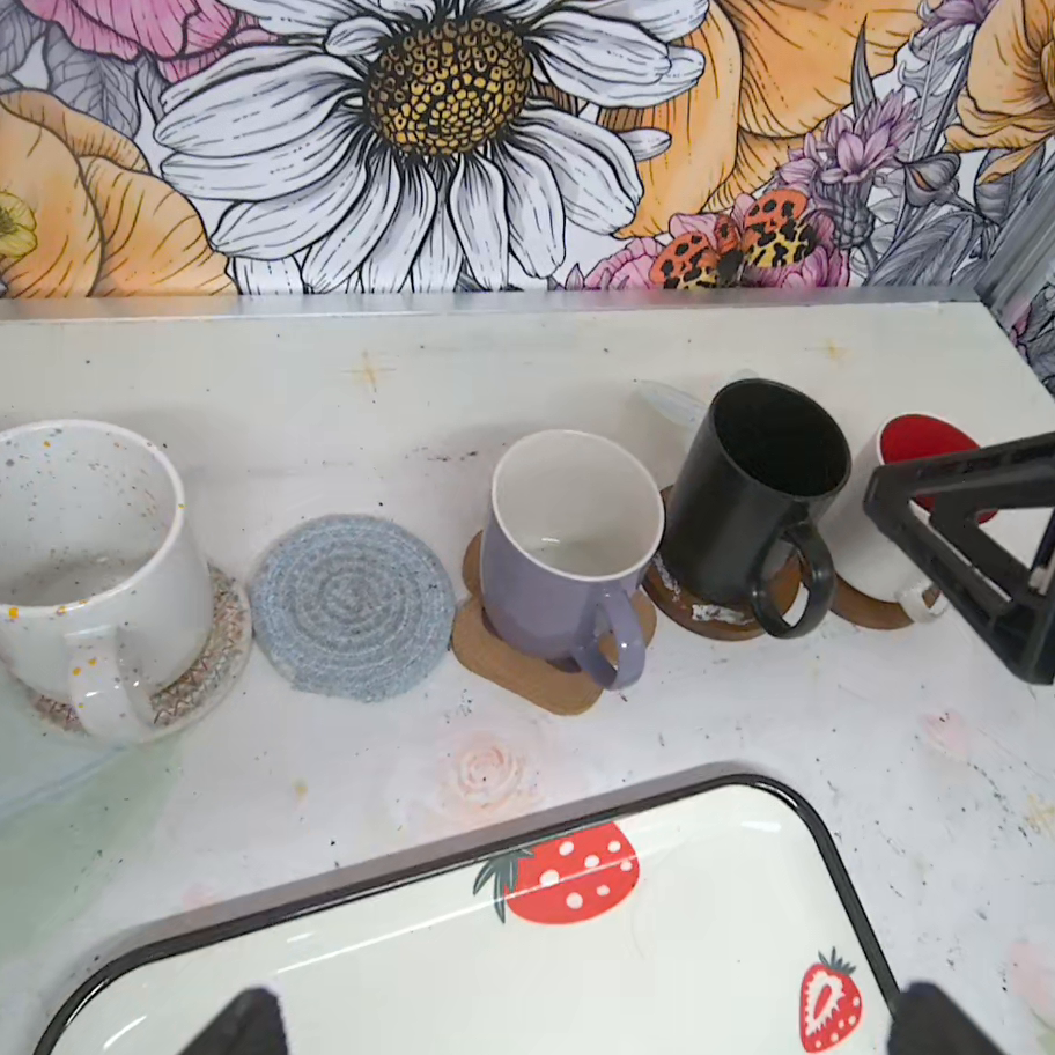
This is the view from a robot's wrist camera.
For the bare grey-blue coaster, the width is 10.8cm.
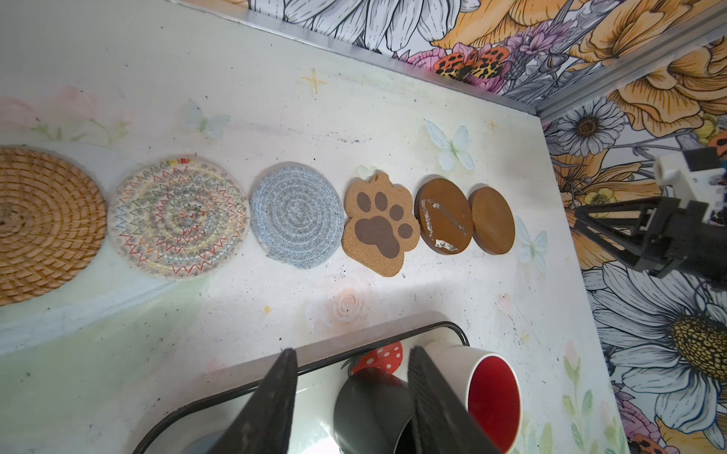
For the grey-blue woven round at (296, 216), the width is 10.3cm.
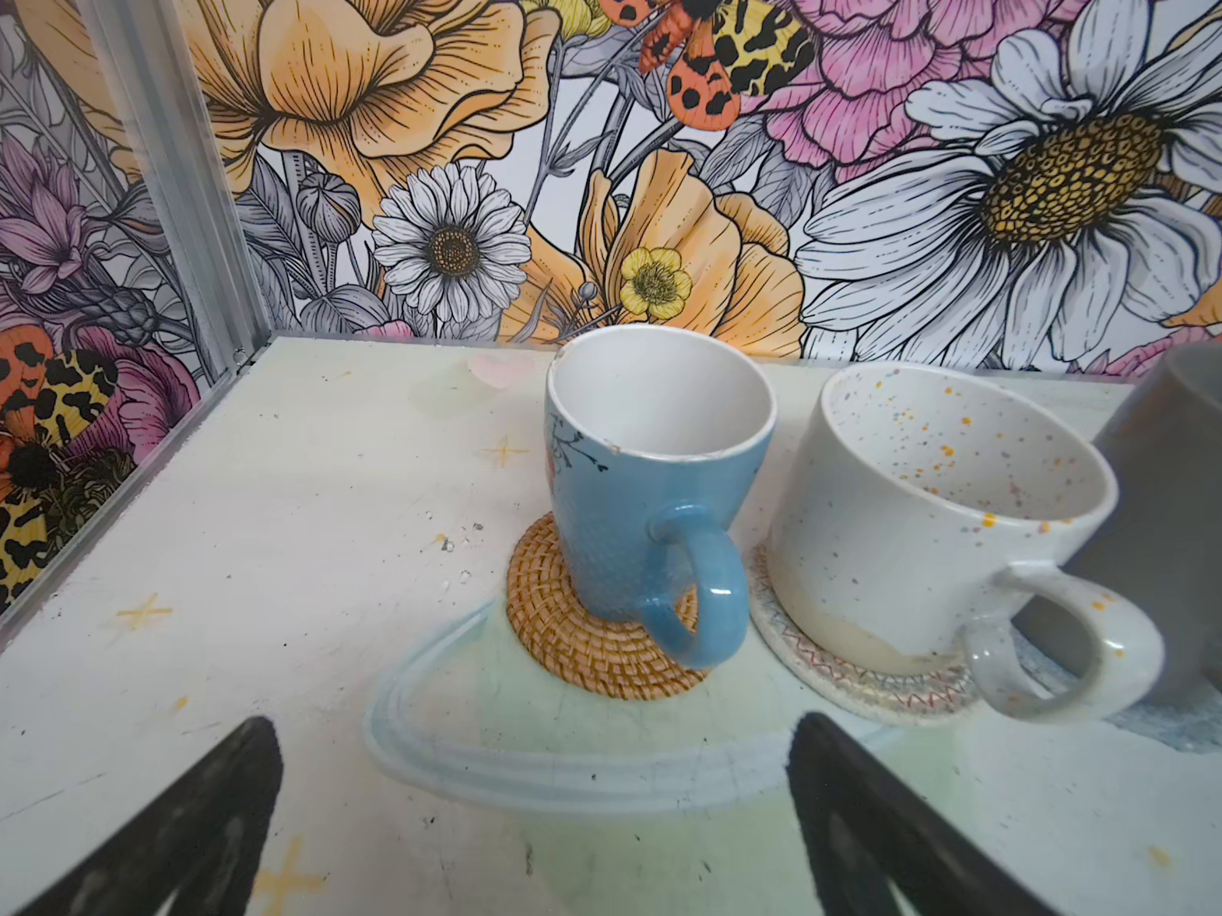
For the light blue mug at (651, 484), the width is 6.6cm.
